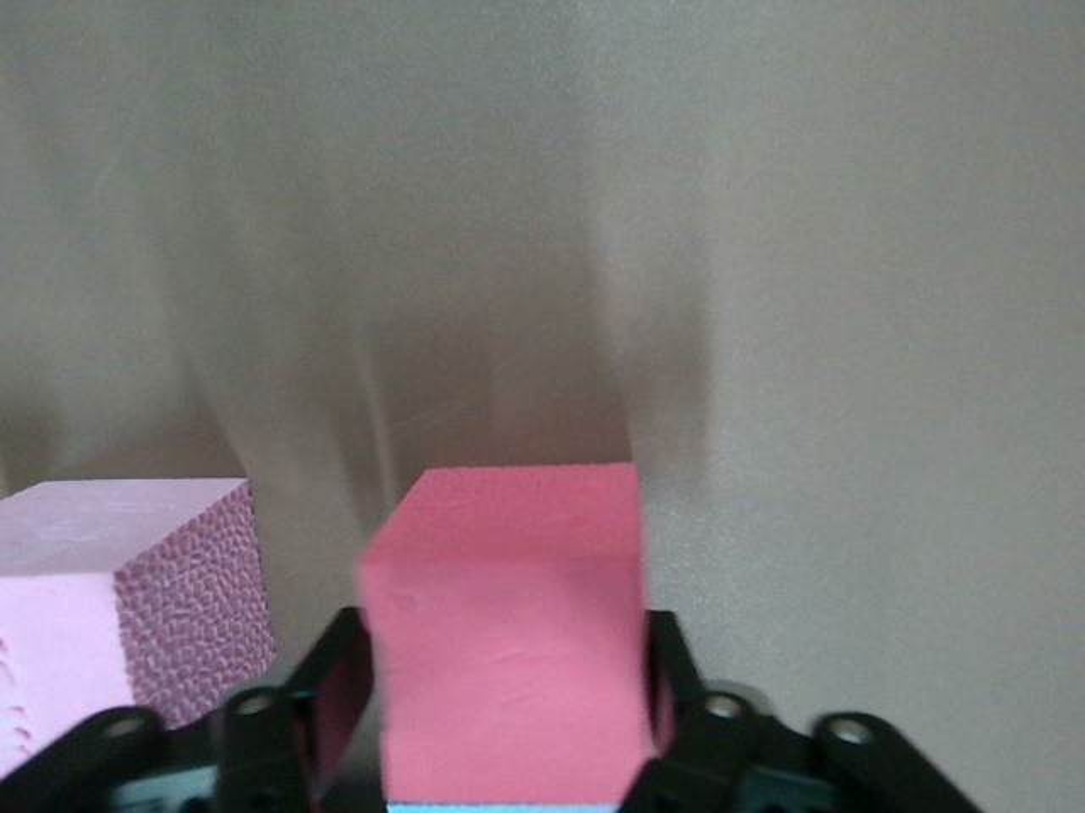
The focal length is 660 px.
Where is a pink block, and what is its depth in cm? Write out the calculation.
Position in the image: (502, 583)
Opposite edges: (376, 642), (645, 631)
Apparent size = √((645 − 376)² + (642 − 631)²) = 269 px
Physical size ≈ 5.3 cm
Distance = focal length × physical size / apparent size = 660 × 5.3 / 269 = 13.0 cm
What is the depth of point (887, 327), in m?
0.174
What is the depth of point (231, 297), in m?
0.179
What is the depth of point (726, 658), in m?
0.199
